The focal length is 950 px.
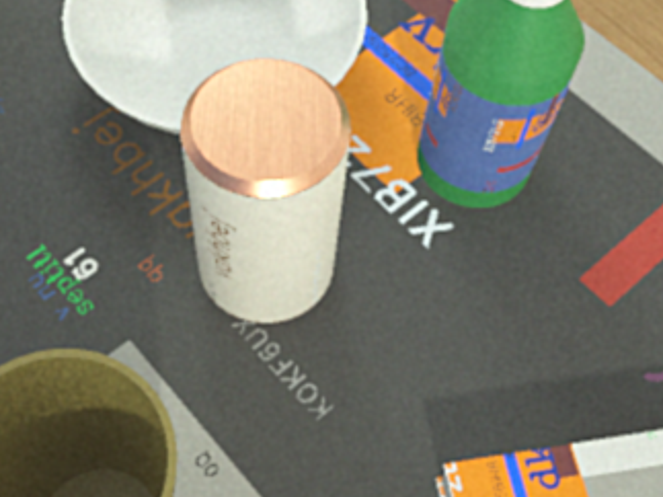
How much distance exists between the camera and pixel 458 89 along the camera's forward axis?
1.395ft

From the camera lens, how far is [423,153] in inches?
19.21

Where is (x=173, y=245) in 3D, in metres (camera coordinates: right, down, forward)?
(-0.079, -0.002, 0.473)

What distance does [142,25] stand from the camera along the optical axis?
0.531m

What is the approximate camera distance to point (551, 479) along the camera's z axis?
1.328ft

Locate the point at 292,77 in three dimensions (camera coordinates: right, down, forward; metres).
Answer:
(-0.016, -0.068, 0.374)

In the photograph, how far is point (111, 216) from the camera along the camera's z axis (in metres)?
0.478

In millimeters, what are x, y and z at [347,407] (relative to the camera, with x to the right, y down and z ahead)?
(7, 73, 438)

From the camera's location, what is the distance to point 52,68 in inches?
20.52

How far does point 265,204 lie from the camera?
356 millimetres

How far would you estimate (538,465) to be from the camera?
40.7cm

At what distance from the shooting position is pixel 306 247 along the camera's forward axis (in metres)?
0.397
